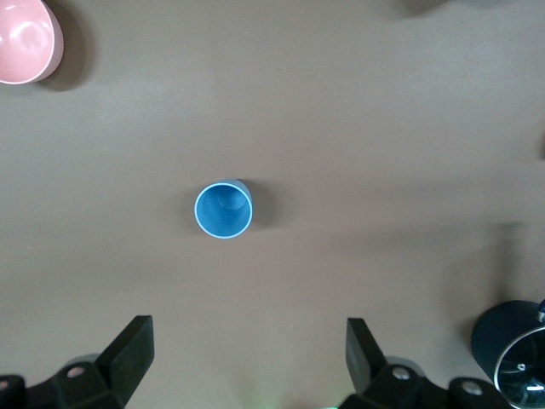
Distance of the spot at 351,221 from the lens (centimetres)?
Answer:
55.7 cm.
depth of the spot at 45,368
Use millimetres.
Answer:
648 mm.
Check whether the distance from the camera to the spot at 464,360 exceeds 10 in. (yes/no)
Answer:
Yes.
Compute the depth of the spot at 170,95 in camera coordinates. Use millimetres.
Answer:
515 mm.
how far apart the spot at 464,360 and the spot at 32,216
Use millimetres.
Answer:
829 mm.
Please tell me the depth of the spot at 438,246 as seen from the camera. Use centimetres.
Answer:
56.4 cm.
